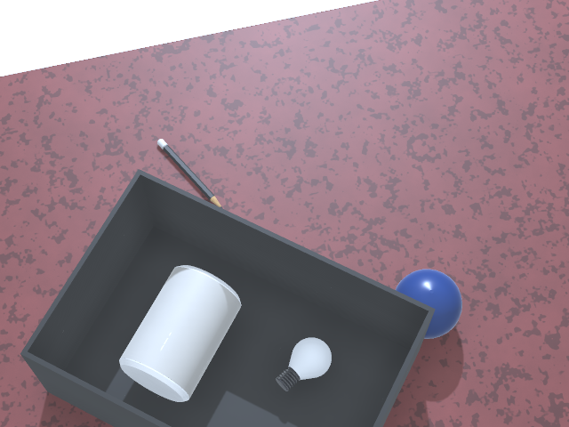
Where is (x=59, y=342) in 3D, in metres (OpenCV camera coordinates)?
(-0.207, 0.119, 0.991)

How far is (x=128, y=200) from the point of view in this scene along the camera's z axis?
3.276 ft

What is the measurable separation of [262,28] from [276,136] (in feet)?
0.45

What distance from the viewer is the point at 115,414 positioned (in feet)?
3.14

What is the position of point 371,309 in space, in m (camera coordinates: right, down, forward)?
(0.081, 0.089, 1.006)

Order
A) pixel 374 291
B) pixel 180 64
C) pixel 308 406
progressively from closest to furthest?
pixel 374 291
pixel 308 406
pixel 180 64

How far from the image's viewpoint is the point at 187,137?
1151mm

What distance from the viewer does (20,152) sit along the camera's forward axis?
1.14m

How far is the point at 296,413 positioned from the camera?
3.357ft

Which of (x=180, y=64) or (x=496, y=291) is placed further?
(x=180, y=64)

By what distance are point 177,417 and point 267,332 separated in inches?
4.71

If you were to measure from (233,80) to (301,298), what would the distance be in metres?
0.26

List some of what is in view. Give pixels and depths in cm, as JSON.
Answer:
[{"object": "ball", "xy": [435, 296], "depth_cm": 100.6}, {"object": "bulb", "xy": [306, 362], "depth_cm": 100.8}]

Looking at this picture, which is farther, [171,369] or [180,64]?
[180,64]

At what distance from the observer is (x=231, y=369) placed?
104.1 centimetres

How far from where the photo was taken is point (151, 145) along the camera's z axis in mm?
1147

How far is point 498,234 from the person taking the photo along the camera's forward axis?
3.627 ft

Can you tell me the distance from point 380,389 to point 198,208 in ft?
0.80
